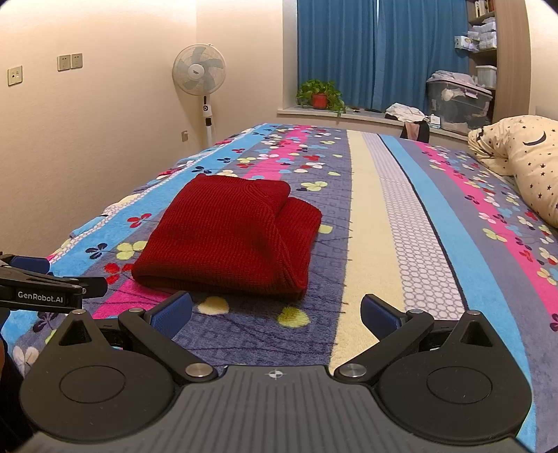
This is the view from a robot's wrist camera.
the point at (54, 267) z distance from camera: 37.4 centimeters
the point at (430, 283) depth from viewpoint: 36.5 centimeters
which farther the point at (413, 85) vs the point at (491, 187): the point at (413, 85)
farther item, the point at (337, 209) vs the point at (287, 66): the point at (287, 66)
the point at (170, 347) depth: 6.5 centimeters
